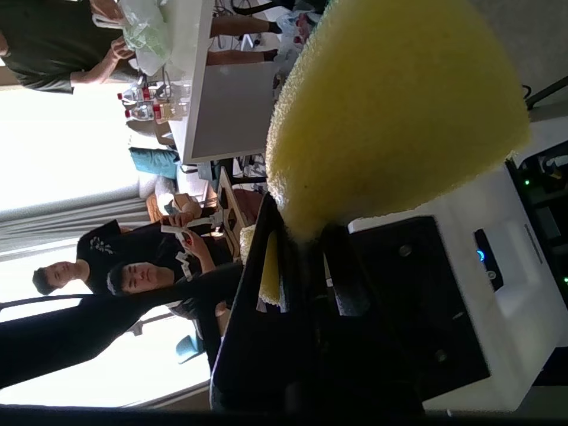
How much distance separates the camera from the spot at pixel x=561, y=324? [centimeters]
36 cm

Less than 40 cm from the camera: is that where the spot at pixel x=455, y=269 is? Answer yes or no.
yes

What depth does the camera see the spot at pixel x=474, y=264 at? [centimeters]
24 cm

does the spot at pixel x=32, y=231 sit further than 240 cm away from the lens
Answer yes or no.
yes

